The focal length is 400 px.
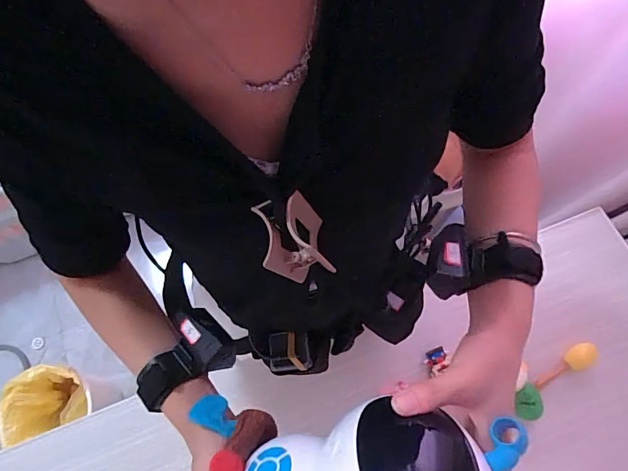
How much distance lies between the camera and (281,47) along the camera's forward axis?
0.22 m

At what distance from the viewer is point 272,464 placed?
26.9cm

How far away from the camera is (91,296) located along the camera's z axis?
381 mm

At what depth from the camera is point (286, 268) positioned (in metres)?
0.28

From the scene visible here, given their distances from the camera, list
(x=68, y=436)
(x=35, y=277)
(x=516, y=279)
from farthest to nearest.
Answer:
(x=35, y=277) → (x=68, y=436) → (x=516, y=279)

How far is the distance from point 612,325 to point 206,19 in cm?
80.4

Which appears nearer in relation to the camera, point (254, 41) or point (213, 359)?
point (254, 41)

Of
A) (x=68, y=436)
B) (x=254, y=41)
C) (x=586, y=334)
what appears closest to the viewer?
(x=254, y=41)

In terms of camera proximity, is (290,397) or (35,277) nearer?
(290,397)

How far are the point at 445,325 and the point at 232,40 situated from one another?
22.21 inches

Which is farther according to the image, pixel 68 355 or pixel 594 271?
pixel 68 355

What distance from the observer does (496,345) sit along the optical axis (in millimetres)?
309

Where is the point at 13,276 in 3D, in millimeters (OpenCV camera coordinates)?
(-1140, 156, 1452)

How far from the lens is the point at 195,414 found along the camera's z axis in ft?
1.02

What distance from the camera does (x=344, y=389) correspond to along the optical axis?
24.59 inches

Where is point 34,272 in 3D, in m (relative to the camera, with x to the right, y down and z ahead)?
(-1.068, 0.143, 1.467)

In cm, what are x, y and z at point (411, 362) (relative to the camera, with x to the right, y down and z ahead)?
(15.1, 20.1, 64.4)

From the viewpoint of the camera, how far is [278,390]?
24.44 inches

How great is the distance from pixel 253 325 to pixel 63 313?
1.25 meters

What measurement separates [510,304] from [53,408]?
1306mm

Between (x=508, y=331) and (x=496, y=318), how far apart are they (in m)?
0.01

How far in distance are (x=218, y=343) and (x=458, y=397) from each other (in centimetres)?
19.3

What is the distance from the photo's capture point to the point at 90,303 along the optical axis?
0.38 m
